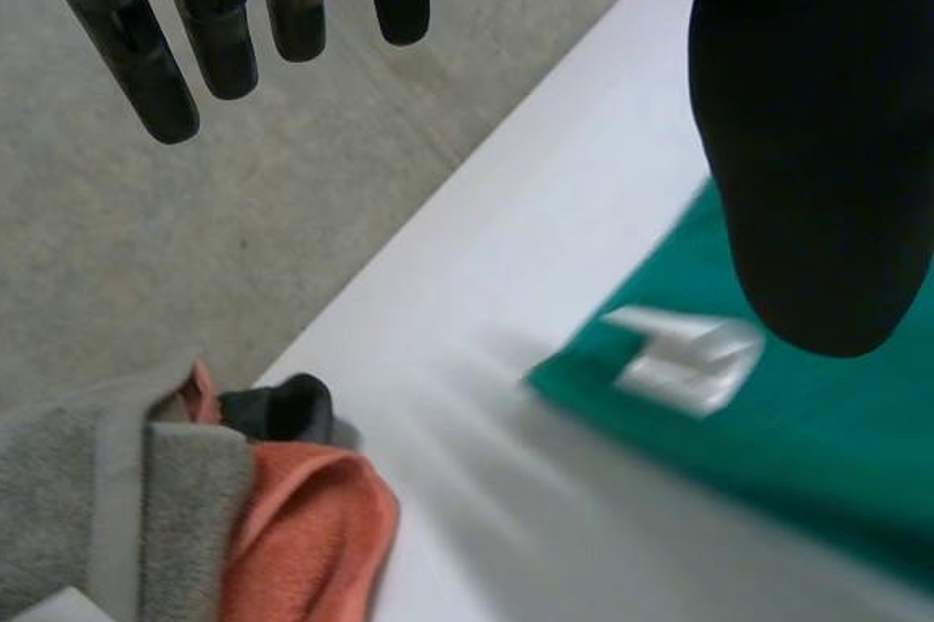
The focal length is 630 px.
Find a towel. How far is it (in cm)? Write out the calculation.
Pixel: (313, 540)
Opposite edges: (230, 546), (375, 575)
Apparent span = √((375 − 230)² + (575 − 546)²) = 148 px
Actual span ≈ 6.3 cm
Distance from the camera = focal length × actual span ÷ apparent span = 630 × 6.3 ÷ 148 = 26.8 cm
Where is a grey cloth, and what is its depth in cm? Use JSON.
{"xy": [84, 492], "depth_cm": 25.7}
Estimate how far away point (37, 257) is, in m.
0.534
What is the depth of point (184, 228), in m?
0.571
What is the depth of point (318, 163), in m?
0.604
